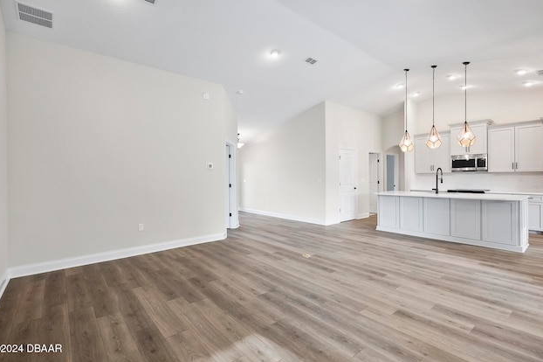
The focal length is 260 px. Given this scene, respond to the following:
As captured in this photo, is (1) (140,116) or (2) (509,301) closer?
(2) (509,301)

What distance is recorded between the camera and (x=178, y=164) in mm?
4887

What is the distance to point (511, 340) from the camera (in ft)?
6.82

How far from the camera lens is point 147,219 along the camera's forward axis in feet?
14.9

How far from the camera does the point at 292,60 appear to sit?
502cm

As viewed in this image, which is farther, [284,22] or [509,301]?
[284,22]

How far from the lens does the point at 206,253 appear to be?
4521 mm

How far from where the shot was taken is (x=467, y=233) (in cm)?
497

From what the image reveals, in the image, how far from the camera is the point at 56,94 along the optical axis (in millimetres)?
3727

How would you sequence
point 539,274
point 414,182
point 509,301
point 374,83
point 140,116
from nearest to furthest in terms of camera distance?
1. point 509,301
2. point 539,274
3. point 140,116
4. point 374,83
5. point 414,182

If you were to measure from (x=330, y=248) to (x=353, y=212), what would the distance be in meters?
3.44

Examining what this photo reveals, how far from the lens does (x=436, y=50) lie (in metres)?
4.69

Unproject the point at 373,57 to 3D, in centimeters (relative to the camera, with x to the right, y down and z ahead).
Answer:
(209, -253, 527)

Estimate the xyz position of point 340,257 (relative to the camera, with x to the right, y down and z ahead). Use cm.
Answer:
(114, 125, 424)

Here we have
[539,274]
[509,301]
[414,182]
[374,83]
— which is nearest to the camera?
[509,301]

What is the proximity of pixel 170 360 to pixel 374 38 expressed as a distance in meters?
5.20

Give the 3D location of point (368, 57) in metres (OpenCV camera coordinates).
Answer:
(2.00, -2.53, 5.27)

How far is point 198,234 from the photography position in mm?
5163

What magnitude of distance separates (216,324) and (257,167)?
23.5 ft

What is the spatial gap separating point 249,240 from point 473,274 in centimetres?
370

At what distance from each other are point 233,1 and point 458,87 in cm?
648

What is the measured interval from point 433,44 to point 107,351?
600cm

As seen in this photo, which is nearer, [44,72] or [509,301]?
[509,301]
